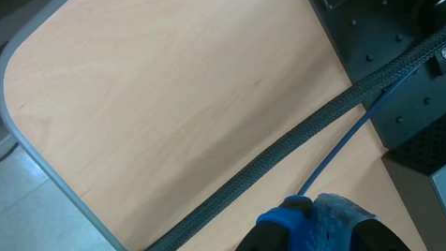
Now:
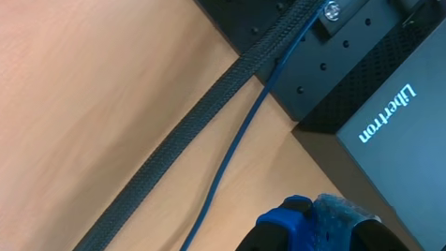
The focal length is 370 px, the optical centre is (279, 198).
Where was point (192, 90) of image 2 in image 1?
[299, 103]
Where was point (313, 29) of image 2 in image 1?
[426, 64]
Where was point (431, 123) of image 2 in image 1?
out of view
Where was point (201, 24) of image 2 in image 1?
[322, 44]
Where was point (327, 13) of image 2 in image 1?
[444, 51]
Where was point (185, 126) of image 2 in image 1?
[290, 140]
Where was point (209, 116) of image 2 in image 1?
[313, 134]
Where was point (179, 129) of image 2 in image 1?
[283, 141]
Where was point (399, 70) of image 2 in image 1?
out of view
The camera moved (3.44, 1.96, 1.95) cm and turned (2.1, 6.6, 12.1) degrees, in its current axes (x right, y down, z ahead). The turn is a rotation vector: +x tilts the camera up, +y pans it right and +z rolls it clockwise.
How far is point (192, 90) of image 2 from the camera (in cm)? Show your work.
Same point in image 1: (299, 103)
Lens distortion: small
Without the rotation = (299, 103) rotated by (-2.1, -6.6, -12.1) degrees = (238, 119)
Parallax in x = 238 - 192 = 46 px
Pixels from centre = 238 - 279 = -41 px
Depth = (focal length × move right - pixels from centre × move ahead) / parallax = (370 × 3.44 - (-41) × 1.95) / 46 = (1272.8 - (-79.95)) / 46 = 1352.75 / 46 = 29.4 cm
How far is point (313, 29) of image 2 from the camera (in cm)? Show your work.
Same point in image 1: (426, 64)
Lens distortion: small
Without the rotation = (426, 64) rotated by (-2.1, -6.6, -12.1) degrees = (349, 61)
Parallax in x = 349 - 313 = 36 px
Pixels from centre = 349 - 279 = 70 px
Depth = (focal length × move right - pixels from centre × move ahead) / parallax = (370 × 3.44 - 70 × 1.95) / 36 = (1272.8 - 136.5) / 36 = 1136.3 / 36 = 31.6 cm
